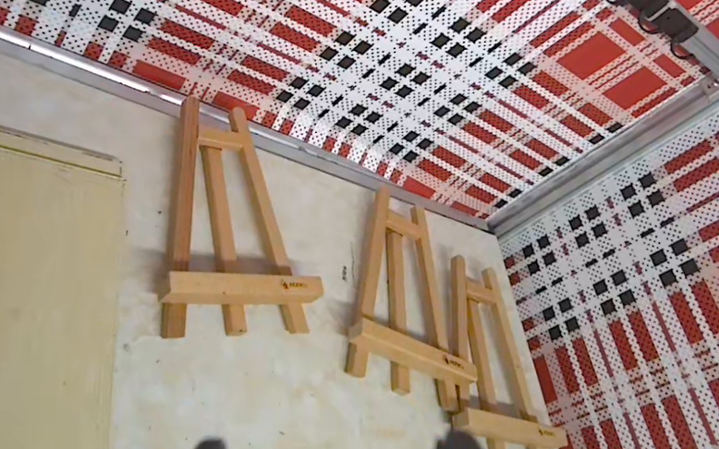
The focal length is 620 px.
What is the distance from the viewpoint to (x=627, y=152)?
1026 mm

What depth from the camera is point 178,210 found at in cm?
67.7

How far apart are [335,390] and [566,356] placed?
476 mm

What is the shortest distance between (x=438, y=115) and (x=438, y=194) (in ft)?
0.658

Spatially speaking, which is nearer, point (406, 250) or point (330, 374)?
point (330, 374)

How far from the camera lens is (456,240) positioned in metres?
1.064

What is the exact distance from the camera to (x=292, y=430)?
27.21 inches

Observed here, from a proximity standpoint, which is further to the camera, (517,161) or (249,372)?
(517,161)

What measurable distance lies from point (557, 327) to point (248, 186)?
58.5cm

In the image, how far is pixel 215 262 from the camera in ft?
2.324

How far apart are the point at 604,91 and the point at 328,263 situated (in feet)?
1.579

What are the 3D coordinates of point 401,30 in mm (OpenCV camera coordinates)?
(55, -236, 783)

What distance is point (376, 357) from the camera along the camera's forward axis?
0.820m

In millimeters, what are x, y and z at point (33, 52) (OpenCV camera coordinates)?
(-374, -185, 677)

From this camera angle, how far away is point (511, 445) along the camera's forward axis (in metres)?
0.921

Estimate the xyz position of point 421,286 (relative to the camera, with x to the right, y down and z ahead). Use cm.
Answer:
(9.0, 7.9, 94.4)

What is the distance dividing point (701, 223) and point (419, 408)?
19.07 inches

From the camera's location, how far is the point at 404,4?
2.440 feet

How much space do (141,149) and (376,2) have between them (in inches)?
12.75

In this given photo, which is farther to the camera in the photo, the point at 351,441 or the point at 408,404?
the point at 408,404

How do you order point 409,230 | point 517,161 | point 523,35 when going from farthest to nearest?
1. point 517,161
2. point 409,230
3. point 523,35

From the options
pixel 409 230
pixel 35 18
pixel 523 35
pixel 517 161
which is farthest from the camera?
pixel 517 161

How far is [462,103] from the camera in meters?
0.927
